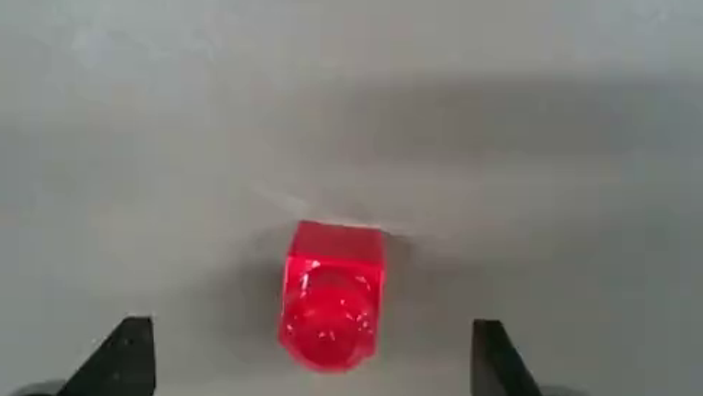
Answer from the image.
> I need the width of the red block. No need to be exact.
1 inch
